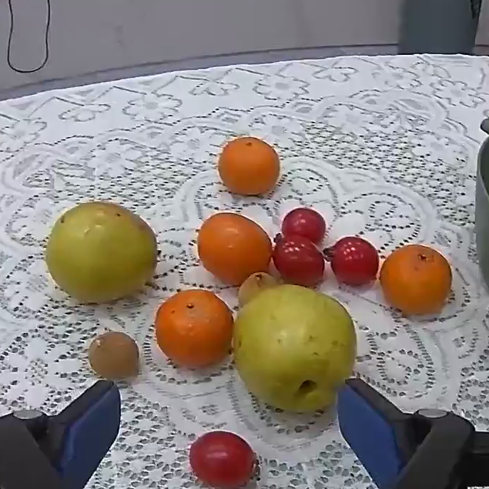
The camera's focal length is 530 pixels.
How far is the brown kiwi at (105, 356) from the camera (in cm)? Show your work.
Actual size ≈ 2.8 cm
Edge pixels: (88, 358), (139, 354)
Size in the image = √((139 − 88)² + (358 − 354)²) = 51 px
Distance = focal length × actual size ÷ size in the image = 530 × 2.8 ÷ 51 = 29.1 cm
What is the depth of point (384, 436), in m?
0.103
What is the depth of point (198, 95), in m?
0.532
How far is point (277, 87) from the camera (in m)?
0.540
